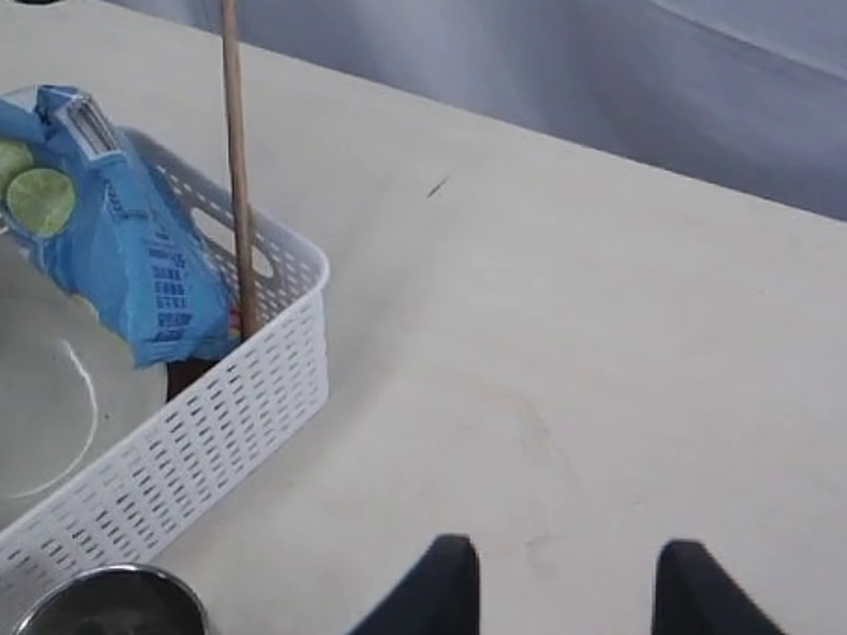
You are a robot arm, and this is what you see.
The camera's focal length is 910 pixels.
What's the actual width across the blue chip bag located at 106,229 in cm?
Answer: 5.5 cm
